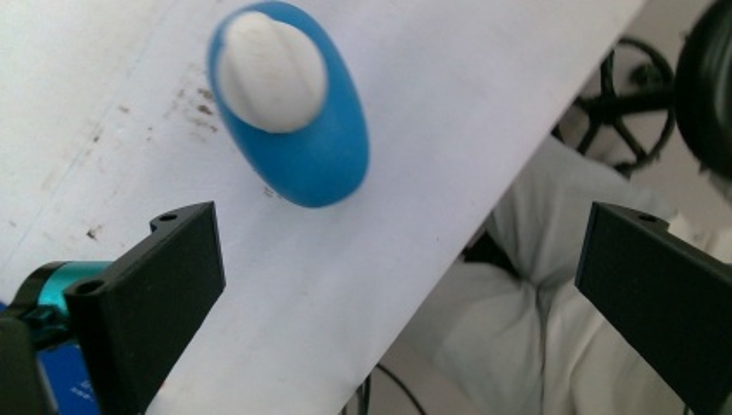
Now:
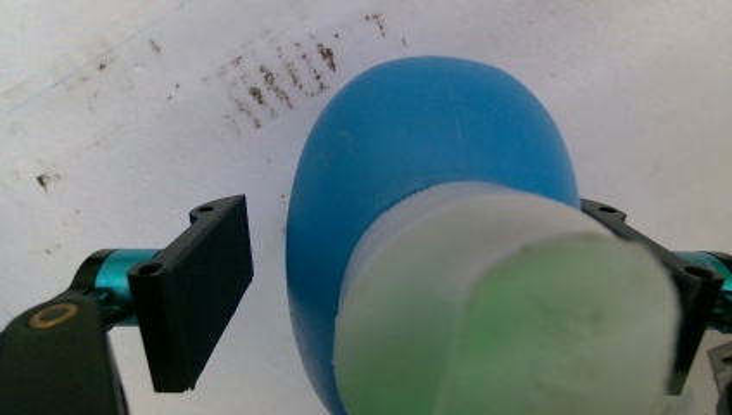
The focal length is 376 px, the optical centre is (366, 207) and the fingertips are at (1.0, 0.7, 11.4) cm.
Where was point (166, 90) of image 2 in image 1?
[144, 135]
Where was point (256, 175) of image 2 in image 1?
[229, 164]
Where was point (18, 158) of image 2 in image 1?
[69, 226]
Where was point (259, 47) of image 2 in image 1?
[191, 77]
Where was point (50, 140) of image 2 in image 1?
[84, 204]
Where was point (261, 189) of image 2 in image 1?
[237, 172]
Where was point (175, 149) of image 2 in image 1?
[168, 171]
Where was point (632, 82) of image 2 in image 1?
out of view
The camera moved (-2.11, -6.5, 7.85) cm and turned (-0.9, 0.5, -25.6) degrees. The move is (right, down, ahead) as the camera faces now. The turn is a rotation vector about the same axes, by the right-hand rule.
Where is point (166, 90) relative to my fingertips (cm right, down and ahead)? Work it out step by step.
Same point in image 1: (144, 135)
Lens distortion: small
Corrected for the turn = (144, 135) rotated by (0.9, -0.5, 25.6) degrees = (193, 38)
Shift in y = 38 - 90 = -52 px
Pixels from centre = 38 - 207 = -169 px
Depth = (focal length * move down - pixels from centre * move ahead) / shift = (376 * (-6.5) - (-169) * 7.85) / (-52) = (-2444 - (-1326.65)) / (-52) = -1117.35 / (-52) = 21.5 cm
Right of the camera = (x - centre x) * depth / focal length = (166 - 366) * 21.5 / 376 = -11.4 cm
Down from the camera = (y - centre y) * depth / focal length = (90 - 207) * 21.5 / 376 = -6.7 cm
Offset = (right, down, depth) - fingertips = (-11.4, -6.7, 21.5) - (1.0, 0.7, 11.4) = (-12.4, -7.4, 10.1) cm
Between the fingers? no
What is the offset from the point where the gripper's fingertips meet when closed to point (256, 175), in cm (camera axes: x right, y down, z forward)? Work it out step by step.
Same point in image 1: (229, 164)
Lens distortion: small
Corrected for the turn = (229, 164) rotated by (0.9, -0.5, 25.6) degrees = (259, 102)
Shift in y = 102 - 175 = -73 px
Pixels from centre = 102 - 207 = -105 px
Depth = (focal length * move down - pixels from centre * move ahead) / shift = (376 * (-6.5) - (-105) * 7.85) / (-73) = (-2444 - (-824.25)) / (-73) = -1619.75 / (-73) = 22.2 cm
Right of the camera = (x - centre x) * depth / focal length = (256 - 366) * 22.2 / 376 = -6.5 cm
Down from the camera = (y - centre y) * depth / focal length = (175 - 207) * 22.2 / 376 = -1.9 cm
Offset = (right, down, depth) - fingertips = (-6.5, -1.9, 22.2) - (1.0, 0.7, 11.4) = (-7.5, -2.6, 10.8) cm
Between the fingers? no
